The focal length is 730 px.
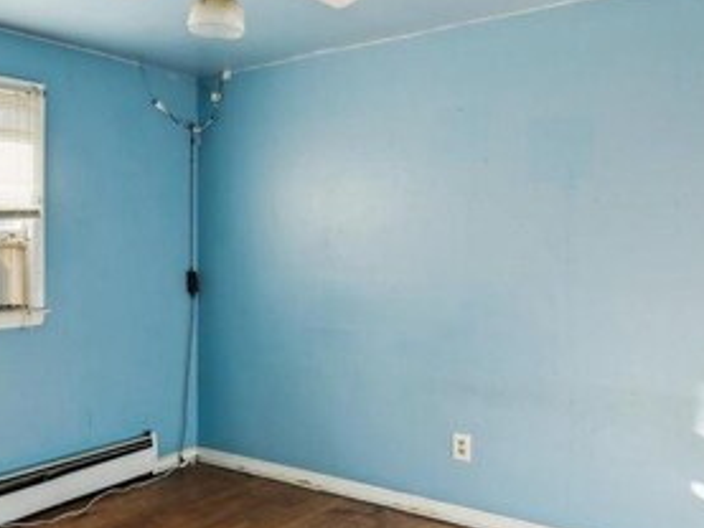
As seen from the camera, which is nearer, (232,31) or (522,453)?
(232,31)

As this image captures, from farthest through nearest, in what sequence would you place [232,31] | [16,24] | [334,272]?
[334,272], [16,24], [232,31]

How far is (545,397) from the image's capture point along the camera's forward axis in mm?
3485

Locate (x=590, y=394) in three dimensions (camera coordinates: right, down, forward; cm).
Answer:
(98, 56, 339)

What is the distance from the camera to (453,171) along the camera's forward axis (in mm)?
3693

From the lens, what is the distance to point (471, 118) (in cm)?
364

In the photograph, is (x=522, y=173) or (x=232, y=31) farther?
(x=522, y=173)

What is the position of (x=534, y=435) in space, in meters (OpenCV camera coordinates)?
(0.78, 0.77, 3.51)

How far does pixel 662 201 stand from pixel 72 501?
3.02 meters

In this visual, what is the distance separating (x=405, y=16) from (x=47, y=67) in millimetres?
1755

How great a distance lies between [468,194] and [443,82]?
0.56m

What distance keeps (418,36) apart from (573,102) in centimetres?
82

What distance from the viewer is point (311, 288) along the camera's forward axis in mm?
4079

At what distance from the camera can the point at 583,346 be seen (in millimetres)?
3416

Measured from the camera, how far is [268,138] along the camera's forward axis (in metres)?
4.20

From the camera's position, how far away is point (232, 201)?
14.2ft

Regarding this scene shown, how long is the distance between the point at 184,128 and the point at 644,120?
7.97ft

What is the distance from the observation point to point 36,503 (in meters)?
3.29

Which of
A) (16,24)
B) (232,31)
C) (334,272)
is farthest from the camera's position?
(334,272)

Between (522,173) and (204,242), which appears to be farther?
(204,242)

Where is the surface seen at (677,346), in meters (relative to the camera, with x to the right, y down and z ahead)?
(1.25, 0.33, 3.24)

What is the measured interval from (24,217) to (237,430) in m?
1.82

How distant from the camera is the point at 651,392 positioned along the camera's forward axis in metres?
3.27
